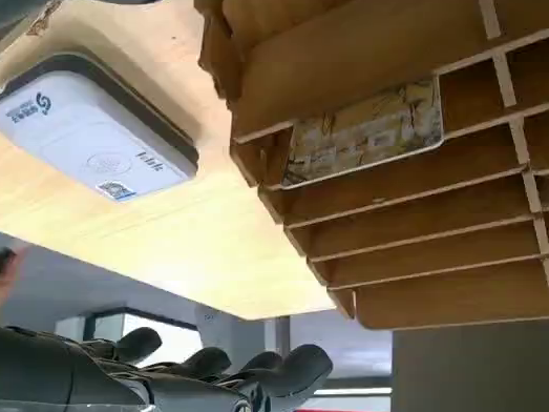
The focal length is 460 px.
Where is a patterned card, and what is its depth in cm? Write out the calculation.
Position in the image: (364, 130)
Opposite edges: (288, 153), (441, 110)
Span in pixels = √((441 - 288)² + (153 - 110)²) = 159 px
Actual span ≈ 5.3 cm
Depth = focal length · actual span / span in pixels = 460 · 5.3 / 159 = 15.3 cm
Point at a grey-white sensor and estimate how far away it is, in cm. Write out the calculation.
Position in the image: (92, 130)
Opposite edges: (13, 78), (185, 180)
Span in pixels = √((185 - 13)² + (180 - 78)²) = 200 px
Actual span ≈ 12.6 cm
Depth = focal length · actual span / span in pixels = 460 · 12.6 / 200 = 29.0 cm
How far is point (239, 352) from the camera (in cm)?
160.3
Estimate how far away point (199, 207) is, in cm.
42.8
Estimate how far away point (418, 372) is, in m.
0.35
